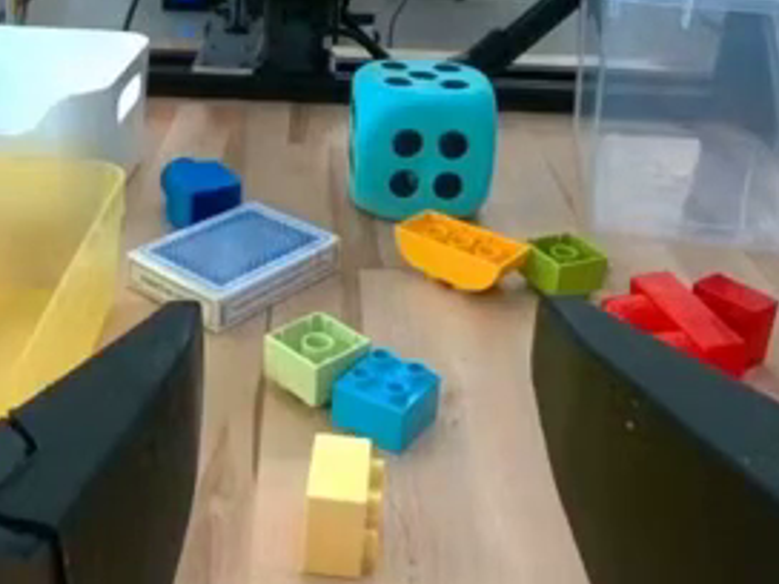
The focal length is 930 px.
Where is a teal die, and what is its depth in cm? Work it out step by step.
Pixel: (422, 104)
Opposite edges: (350, 140), (494, 140)
Size in pixels = 494 - 350 = 144 px
Actual size ~ 8.2 cm
Distance = focal length * actual size / size in pixels = 930 * 8.2 / 144 = 53.0 cm
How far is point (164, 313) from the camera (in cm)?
10.0
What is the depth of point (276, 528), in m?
0.32
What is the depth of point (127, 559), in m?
0.07
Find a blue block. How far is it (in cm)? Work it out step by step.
Pixel: (385, 393)
Opposite edges: (341, 378), (432, 420)
Size in pixels = sqrt((432 - 341)**2 + (420 - 378)**2) = 100 px
Actual size ~ 4.0 cm
Distance = focal length * actual size / size in pixels = 930 * 4.0 / 100 = 37.2 cm
